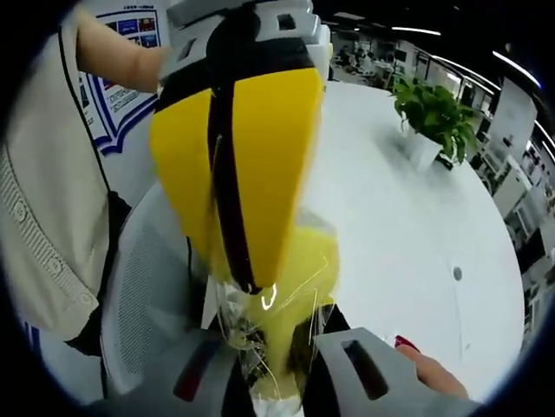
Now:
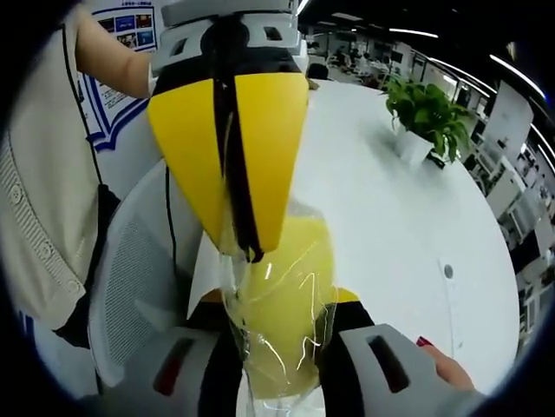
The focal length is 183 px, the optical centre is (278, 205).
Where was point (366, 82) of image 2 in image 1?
[371, 82]
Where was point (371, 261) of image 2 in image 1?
[383, 265]
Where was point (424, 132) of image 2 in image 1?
[433, 134]
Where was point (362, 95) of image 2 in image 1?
[370, 96]
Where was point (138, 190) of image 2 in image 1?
[150, 198]
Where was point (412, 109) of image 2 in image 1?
[421, 111]
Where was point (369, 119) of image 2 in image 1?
[379, 122]
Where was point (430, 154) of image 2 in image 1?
[439, 155]
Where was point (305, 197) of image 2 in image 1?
[318, 202]
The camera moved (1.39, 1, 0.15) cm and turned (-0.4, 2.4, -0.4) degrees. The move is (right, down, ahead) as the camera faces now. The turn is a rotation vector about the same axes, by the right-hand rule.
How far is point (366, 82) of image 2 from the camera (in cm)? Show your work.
In image 1: (371, 82)
Lens distortion: too large to triangulate
Depth by eye ≈ 397.1 cm
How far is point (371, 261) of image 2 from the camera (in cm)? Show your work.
In image 1: (383, 265)
Lens distortion: too large to triangulate
Depth by eye ≈ 33.2 cm
